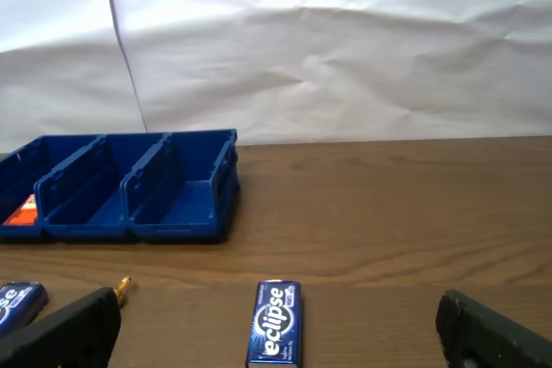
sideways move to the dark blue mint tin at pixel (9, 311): left: 0.23 m
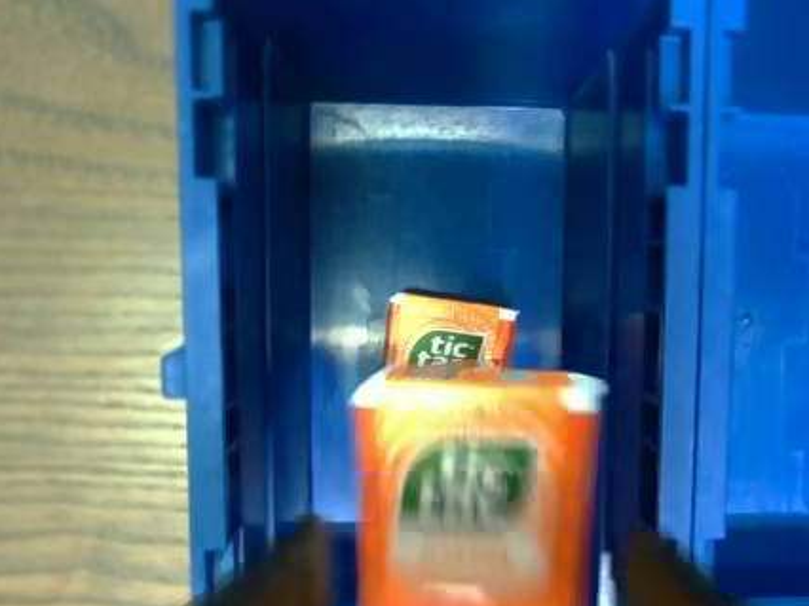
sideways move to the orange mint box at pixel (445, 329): left: 0.01 m
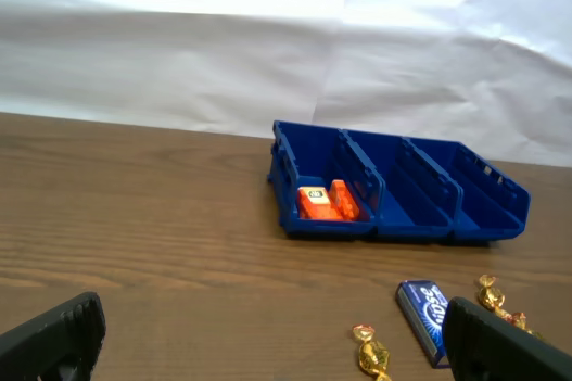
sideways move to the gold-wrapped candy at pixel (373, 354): right: 0.08 m
